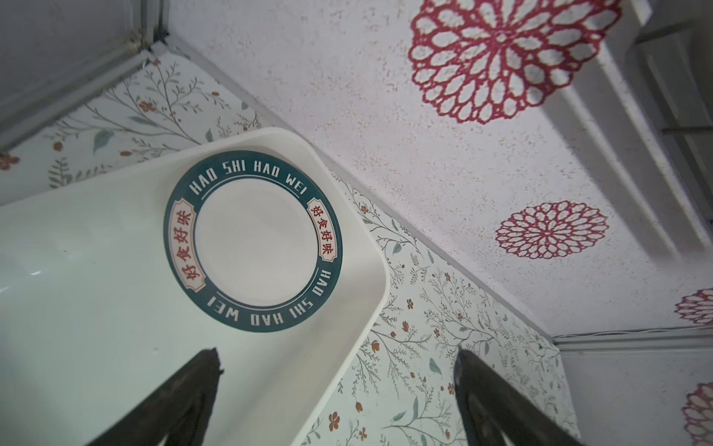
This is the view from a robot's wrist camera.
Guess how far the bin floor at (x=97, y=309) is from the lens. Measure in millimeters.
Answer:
That's 211 millimeters.
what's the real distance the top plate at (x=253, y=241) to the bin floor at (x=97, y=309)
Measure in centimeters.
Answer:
It comes to 13.6 centimeters.
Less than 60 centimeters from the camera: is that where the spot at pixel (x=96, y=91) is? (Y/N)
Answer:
Y
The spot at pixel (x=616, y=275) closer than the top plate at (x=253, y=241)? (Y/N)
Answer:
N
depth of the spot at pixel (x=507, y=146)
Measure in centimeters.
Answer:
The camera is 38.7 centimeters from the spot at pixel (x=507, y=146).
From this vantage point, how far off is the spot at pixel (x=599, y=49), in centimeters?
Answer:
Roughly 28.0 centimeters.
